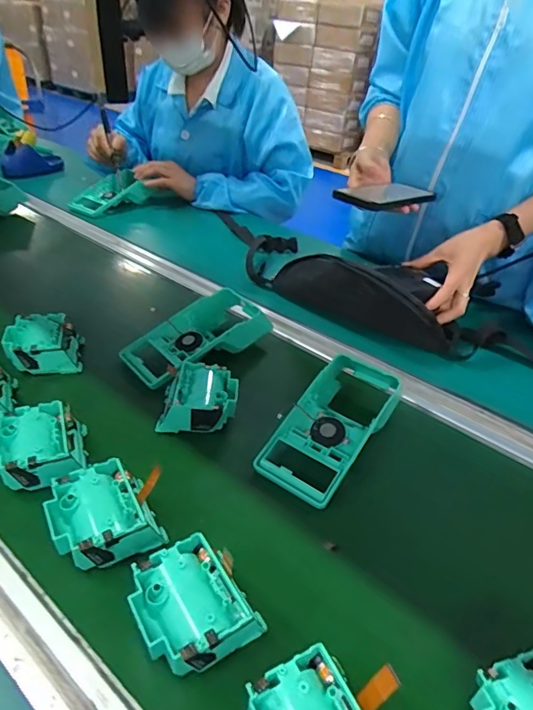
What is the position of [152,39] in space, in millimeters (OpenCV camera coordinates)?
(-220, -609, 924)

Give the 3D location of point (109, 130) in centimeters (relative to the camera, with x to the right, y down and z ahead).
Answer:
(-33.5, -48.1, 102.4)

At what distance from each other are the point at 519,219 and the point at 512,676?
578 millimetres

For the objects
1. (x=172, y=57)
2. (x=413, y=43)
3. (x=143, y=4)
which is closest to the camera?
(x=413, y=43)

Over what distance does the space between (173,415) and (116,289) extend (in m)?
0.617

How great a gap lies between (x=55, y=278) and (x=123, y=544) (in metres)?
0.660

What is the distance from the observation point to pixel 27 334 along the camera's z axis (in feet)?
1.870

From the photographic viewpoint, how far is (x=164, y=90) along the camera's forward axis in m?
1.143

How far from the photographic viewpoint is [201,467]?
48.8cm

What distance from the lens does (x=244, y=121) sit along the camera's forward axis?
105.0 cm

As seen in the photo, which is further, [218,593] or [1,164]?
[1,164]

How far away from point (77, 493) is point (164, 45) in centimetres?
92.0

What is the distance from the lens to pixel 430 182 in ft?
2.422

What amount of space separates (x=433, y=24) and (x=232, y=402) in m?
0.627

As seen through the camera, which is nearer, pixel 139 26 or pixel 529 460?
pixel 529 460

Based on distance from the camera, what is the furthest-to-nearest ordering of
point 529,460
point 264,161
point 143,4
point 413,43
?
point 264,161 → point 143,4 → point 413,43 → point 529,460

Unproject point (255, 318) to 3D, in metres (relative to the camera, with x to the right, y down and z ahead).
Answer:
(-0.014, -0.047, 0.608)

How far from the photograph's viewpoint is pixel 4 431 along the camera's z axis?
0.436 meters

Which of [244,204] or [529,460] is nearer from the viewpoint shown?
[529,460]

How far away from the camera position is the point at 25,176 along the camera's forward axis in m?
1.173

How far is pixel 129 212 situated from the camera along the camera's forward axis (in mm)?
1034

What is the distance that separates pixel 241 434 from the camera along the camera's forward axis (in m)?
0.529

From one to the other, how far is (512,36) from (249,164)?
0.589 meters
